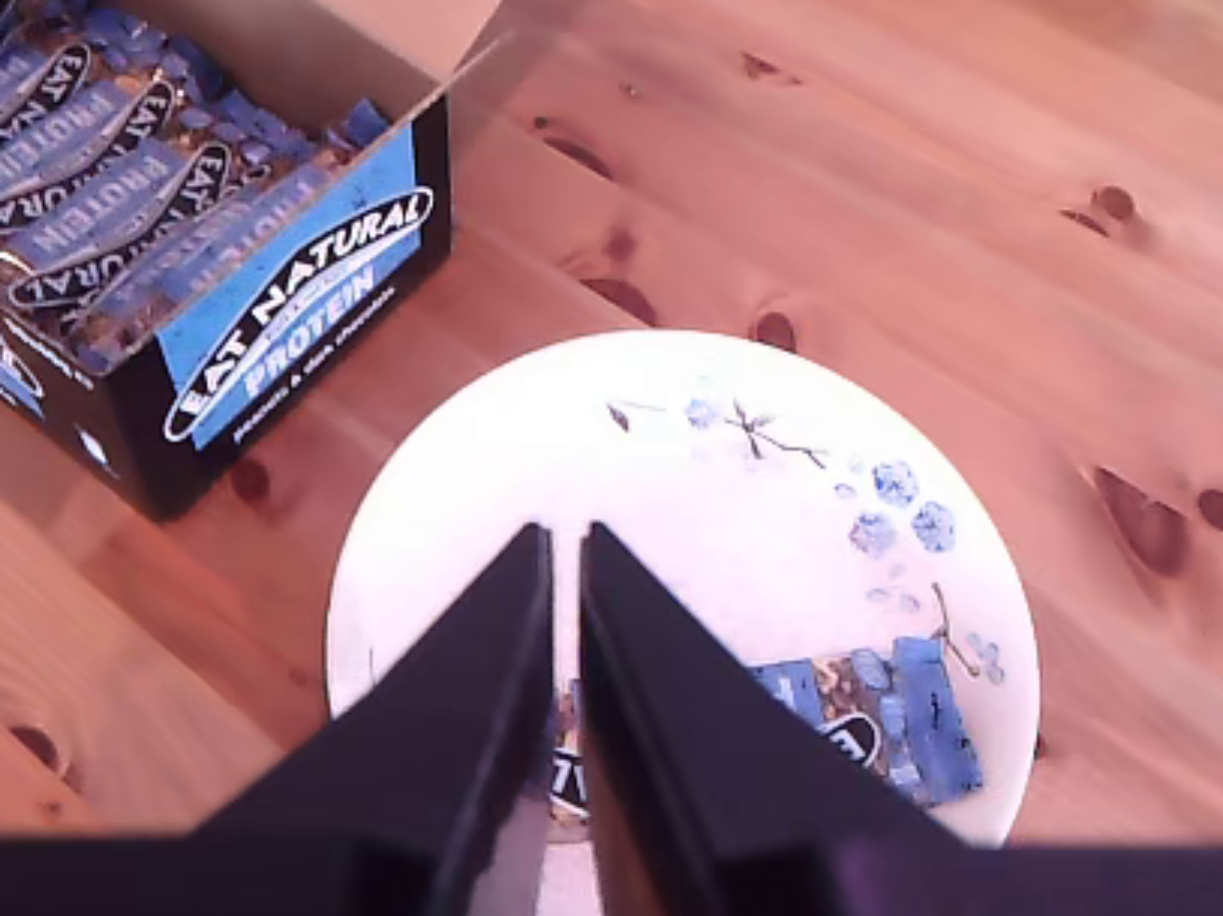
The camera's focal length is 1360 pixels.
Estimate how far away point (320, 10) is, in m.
0.444
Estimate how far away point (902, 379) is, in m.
0.467
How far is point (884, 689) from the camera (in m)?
0.377
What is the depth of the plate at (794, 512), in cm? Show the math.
True span ~ 18.9 cm
Edges: (370, 493), (1030, 626)
Span in the image = sqrt((1030 - 370)**2 + (626 - 493)**2) = 673 px
Distance from the camera = focal length * true span / span in the image = 1360 * 18.9 / 673 = 38.2 cm
